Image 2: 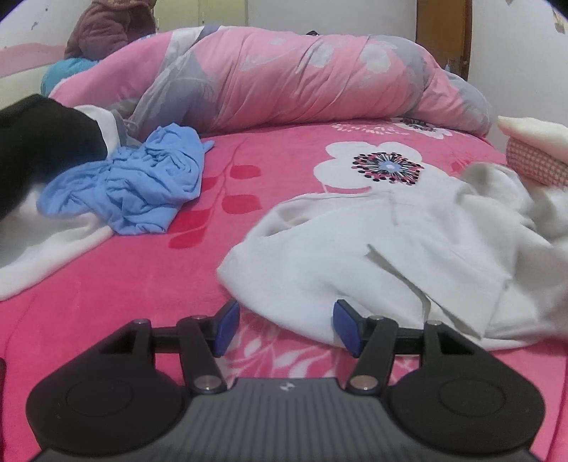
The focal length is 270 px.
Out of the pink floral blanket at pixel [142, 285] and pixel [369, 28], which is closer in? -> The nearer one is the pink floral blanket at pixel [142, 285].
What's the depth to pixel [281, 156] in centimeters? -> Roughly 41.1 cm from the viewpoint.
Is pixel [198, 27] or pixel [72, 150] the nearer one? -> pixel [72, 150]
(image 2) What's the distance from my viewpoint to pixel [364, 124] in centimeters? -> 58.7 cm from the camera.
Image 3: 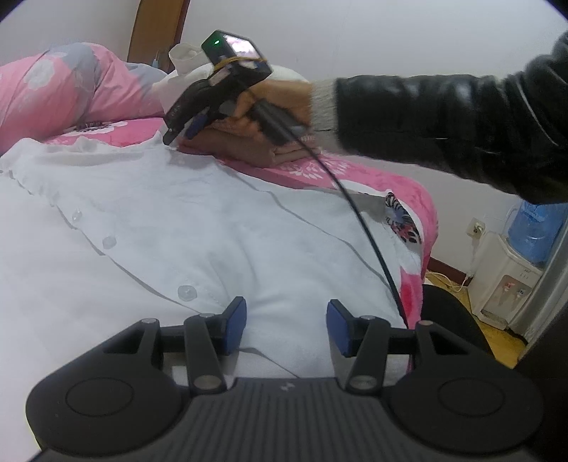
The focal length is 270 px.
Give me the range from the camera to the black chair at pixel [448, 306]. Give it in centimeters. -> It's roughly 22.5 cm from the lens.
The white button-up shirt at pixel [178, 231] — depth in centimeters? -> 20.4 cm, roughly.
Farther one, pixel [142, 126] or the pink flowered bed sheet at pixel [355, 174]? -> Pixel [142, 126] is the more distant one.
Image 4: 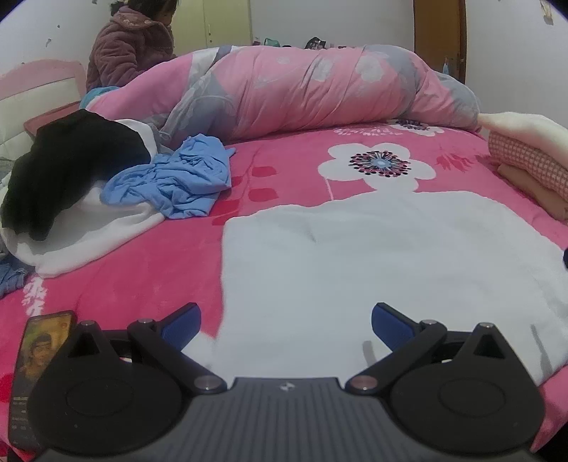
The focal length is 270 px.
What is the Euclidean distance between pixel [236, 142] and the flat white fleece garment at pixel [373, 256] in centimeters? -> They're about 50.0 cm apart.
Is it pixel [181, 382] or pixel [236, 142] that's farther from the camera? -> That's pixel [236, 142].
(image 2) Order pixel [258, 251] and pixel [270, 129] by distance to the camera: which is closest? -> Pixel [258, 251] is in front.
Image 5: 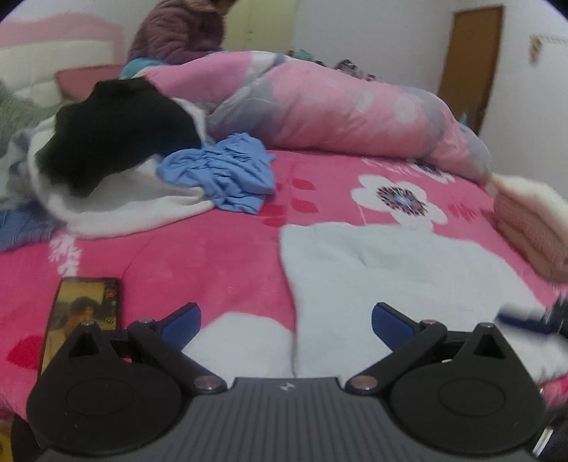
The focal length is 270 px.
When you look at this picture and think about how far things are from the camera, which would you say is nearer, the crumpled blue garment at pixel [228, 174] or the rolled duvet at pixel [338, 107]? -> That would be the crumpled blue garment.
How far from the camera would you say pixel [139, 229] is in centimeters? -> 30.3 cm, roughly.
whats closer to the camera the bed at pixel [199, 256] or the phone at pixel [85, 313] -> I'd say the phone.
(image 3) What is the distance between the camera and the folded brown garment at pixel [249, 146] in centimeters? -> Approximately 42.2 cm.
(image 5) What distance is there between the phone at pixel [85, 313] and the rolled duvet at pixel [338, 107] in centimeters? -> My estimate is 67.8 cm.
